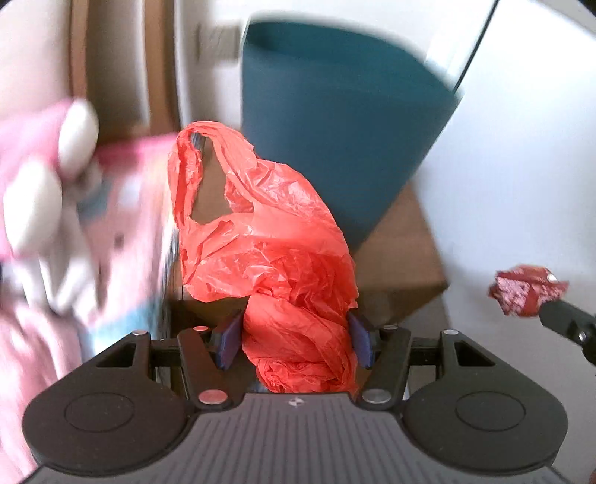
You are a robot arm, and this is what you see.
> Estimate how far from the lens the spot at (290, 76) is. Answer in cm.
Roughly 17.7 centimeters.
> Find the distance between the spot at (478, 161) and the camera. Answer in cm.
Roughly 44.9 centimeters.
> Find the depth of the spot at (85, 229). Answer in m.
Roughly 0.348 meters.
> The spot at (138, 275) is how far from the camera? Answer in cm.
Roughly 34.8 centimeters.
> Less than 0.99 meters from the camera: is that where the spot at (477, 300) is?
Yes.
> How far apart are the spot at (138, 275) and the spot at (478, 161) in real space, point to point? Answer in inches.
Roughly 24.2 inches.
